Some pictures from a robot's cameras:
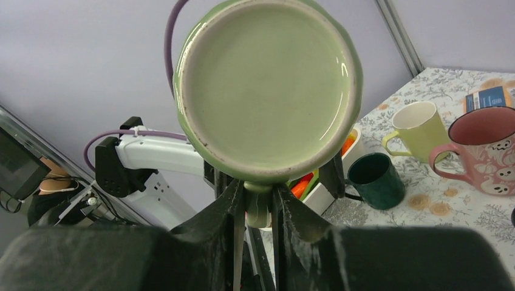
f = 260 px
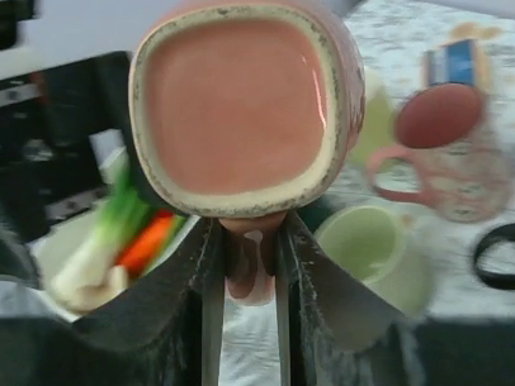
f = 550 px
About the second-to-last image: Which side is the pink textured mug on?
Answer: right
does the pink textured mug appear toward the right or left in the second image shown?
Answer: right
